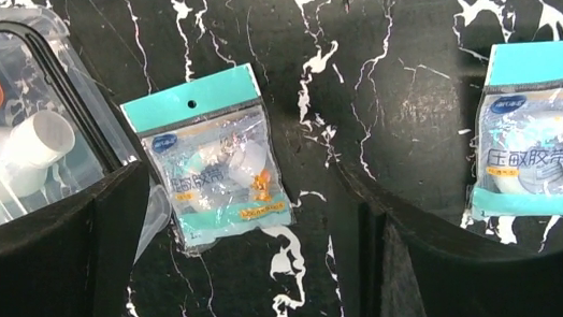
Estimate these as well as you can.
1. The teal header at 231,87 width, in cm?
About 2.0 centimetres
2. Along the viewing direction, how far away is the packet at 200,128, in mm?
About 245 millimetres
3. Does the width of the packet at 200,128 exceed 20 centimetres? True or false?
False
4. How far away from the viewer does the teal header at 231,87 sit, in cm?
About 23.5 centimetres
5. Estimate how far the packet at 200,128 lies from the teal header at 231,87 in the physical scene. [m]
About 0.031 metres
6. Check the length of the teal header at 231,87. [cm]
About 7.9 centimetres
